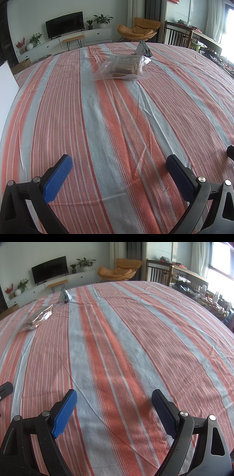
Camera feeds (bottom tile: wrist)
true distance the spot at pixel [114, 449] to the cloth at pixel [114, 350] = 13 centimeters
the cloth at pixel [114, 350] vs the spot at pixel [83, 447] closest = the spot at pixel [83, 447]
farthest of the spot at pixel [120, 421] and the spot at pixel [94, 312] = the spot at pixel [94, 312]
proximity winner the spot at pixel [40, 417] vs the spot at pixel [110, 433] = the spot at pixel [40, 417]
camera range to the spot at pixel [180, 313] = 26 centimeters
the spot at pixel [114, 449] camera depth = 8 centimeters
Euclidean the spot at pixel [40, 417]–the spot at pixel [83, 447] = 6 centimeters
